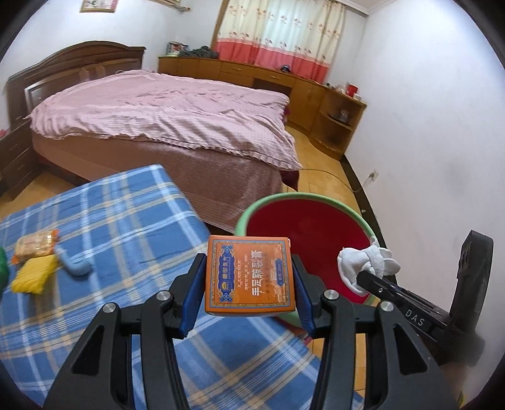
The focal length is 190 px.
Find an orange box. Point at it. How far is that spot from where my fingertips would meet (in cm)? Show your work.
Where the fingertips would meet: at (249, 259), depth ≈ 13.1 cm
Orange box: at (251, 278), depth ≈ 9.9 cm
Ahead = object depth − fingertip depth = 9.9 − 13.1 = -3.2 cm
Right of the fingertips ≈ 0.1 cm
Down from the fingertips ≈ 0.2 cm
Straight-line distance = √(ahead² + right² + down²) = √((-3.2)² + 0.1² + 0.2²) = 3.2 cm
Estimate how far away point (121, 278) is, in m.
0.185
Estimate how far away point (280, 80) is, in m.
2.368
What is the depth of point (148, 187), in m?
0.311
